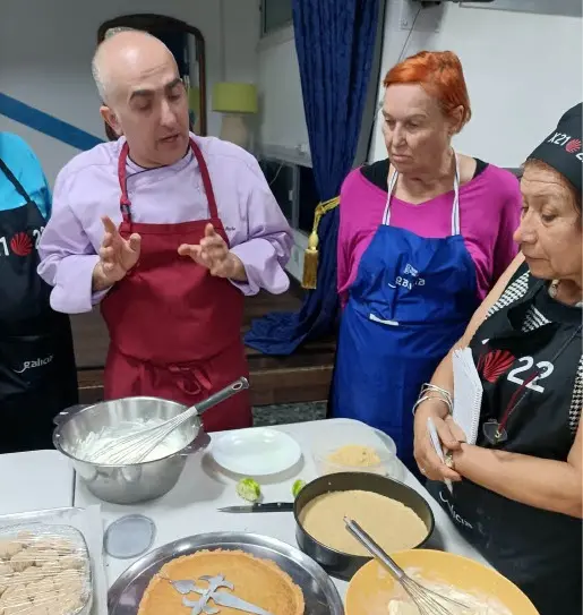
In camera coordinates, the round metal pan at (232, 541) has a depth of 1.6 m.
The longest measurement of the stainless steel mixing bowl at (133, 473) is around 0.3 m.
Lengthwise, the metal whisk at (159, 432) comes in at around 0.3 m.
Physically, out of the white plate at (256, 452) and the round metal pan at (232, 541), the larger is the round metal pan.
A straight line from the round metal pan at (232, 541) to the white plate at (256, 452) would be 0.3 m long.
